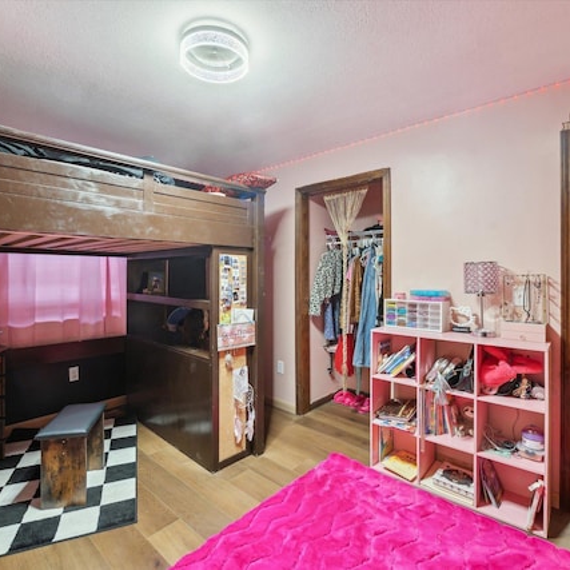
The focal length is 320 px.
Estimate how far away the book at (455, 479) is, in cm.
206.4
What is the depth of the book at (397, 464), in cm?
226.4
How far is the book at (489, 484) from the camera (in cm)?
196.4
